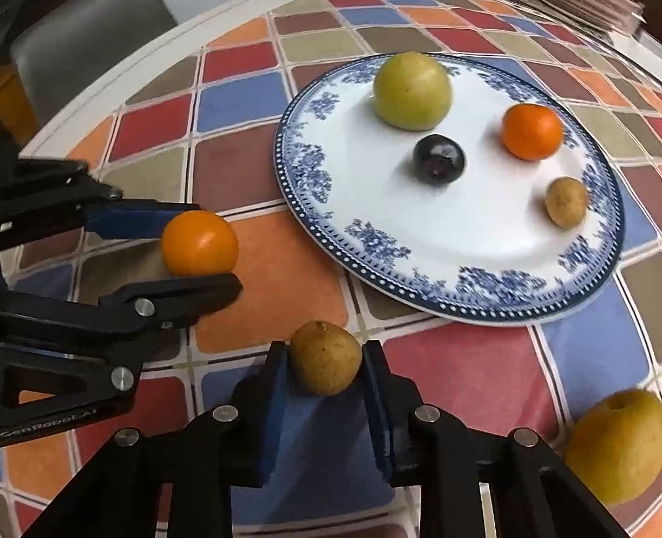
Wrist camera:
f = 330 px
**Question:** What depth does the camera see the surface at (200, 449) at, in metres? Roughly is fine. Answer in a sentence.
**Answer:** The camera is 0.06 m from the surface at (200, 449).

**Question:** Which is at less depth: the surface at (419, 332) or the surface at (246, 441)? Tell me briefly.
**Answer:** Going with the surface at (246, 441).

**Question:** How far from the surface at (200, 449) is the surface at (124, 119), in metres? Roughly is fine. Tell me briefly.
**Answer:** Somewhere around 0.28 m.

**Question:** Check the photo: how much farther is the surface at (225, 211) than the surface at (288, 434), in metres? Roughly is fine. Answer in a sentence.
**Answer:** Depth difference is 0.05 m.

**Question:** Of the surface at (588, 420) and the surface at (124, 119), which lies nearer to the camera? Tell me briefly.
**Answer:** Going with the surface at (588, 420).

